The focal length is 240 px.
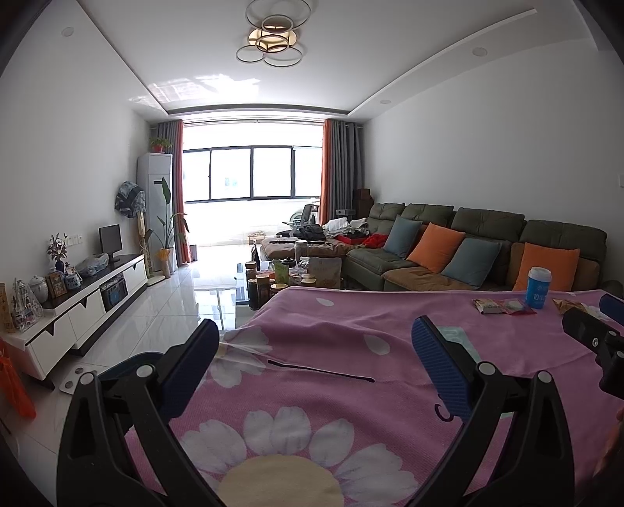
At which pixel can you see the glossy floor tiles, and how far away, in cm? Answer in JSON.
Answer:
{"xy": [167, 308], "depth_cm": 191.1}

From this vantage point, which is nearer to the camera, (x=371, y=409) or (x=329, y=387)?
(x=371, y=409)

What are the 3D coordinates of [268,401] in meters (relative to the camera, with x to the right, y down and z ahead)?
(-0.043, 0.138, 0.186)

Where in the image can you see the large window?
(249,173)

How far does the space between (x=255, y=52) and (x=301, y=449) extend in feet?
8.145

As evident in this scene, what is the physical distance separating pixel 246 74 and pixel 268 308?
2.773 metres

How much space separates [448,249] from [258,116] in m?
3.312

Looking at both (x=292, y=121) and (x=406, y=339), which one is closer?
(x=406, y=339)

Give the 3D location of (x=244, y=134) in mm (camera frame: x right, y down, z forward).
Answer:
(-1292, -2123, 3871)

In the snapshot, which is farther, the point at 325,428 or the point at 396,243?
the point at 396,243

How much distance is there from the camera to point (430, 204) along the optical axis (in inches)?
86.10

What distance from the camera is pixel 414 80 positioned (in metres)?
1.990

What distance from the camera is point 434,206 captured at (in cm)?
211.5

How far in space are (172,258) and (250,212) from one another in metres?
1.952

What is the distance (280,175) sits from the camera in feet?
14.805

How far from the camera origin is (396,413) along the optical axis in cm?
16.6

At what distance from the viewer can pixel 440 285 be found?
1.368m

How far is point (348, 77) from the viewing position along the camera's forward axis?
2.205 meters

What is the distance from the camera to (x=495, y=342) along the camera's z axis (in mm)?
246
